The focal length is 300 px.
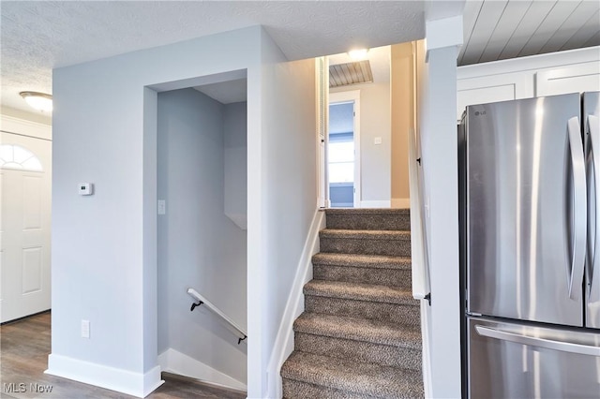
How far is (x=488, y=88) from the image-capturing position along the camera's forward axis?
6.88 ft

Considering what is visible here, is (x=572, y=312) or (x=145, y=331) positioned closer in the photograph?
(x=572, y=312)

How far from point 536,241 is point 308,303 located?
5.05 ft

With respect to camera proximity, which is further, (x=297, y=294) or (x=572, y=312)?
(x=297, y=294)

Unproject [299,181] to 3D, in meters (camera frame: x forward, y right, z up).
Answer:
(2.49, 0.00, 0.15)

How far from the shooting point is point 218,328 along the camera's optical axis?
10.2 feet

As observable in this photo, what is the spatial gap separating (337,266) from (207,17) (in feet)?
6.49

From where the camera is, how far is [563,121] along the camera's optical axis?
1.39m

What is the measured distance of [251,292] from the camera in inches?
70.4

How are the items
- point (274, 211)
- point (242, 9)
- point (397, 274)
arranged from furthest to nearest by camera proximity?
point (397, 274), point (274, 211), point (242, 9)

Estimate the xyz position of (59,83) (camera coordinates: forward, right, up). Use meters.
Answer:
(2.35, -1.89, 0.91)

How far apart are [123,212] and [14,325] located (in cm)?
255

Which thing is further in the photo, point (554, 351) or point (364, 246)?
point (364, 246)

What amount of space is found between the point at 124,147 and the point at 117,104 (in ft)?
1.05

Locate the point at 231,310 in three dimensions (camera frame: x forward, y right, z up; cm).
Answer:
(330, -76, -122)

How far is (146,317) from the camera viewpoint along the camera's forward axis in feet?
6.93

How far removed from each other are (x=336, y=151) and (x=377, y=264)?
5.60 metres

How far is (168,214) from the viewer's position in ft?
8.39

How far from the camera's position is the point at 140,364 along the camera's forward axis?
2078 mm

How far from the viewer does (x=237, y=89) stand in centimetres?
288

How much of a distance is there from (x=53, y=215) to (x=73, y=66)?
1165mm

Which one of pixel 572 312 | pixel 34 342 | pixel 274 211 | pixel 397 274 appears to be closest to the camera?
pixel 572 312

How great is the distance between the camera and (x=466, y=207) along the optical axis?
1604mm
